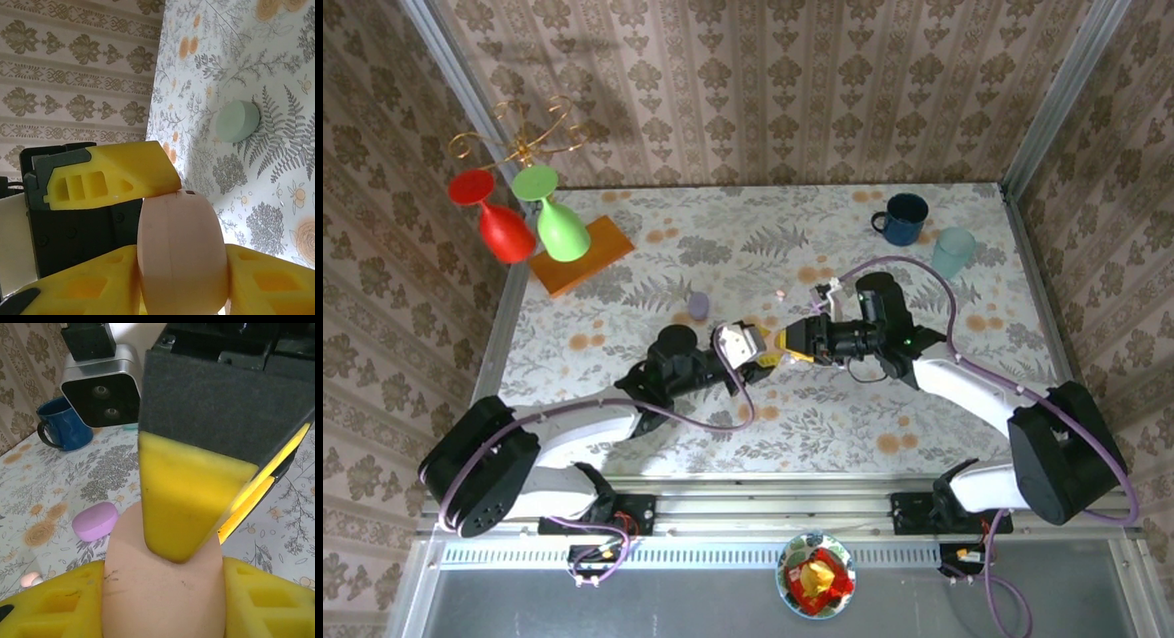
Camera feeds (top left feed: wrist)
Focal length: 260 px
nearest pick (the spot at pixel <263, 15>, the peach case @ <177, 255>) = peach case @ <177, 255>
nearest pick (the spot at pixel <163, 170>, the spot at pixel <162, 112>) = spot at pixel <163, 170>
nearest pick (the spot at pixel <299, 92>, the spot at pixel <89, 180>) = spot at pixel <89, 180>
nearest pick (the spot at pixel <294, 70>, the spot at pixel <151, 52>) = spot at pixel <294, 70>
